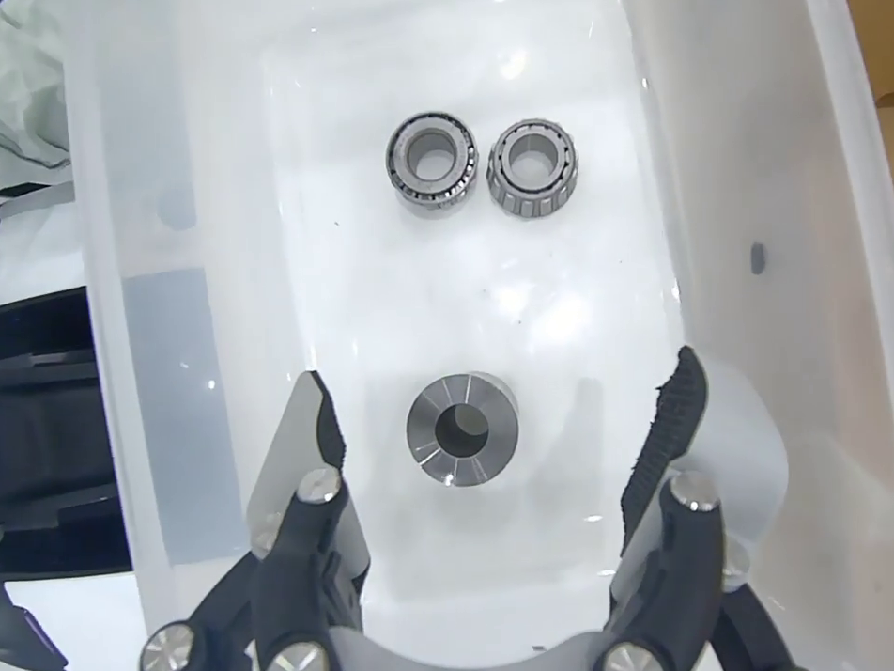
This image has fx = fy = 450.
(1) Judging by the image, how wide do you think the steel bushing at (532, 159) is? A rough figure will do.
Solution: 4 centimetres
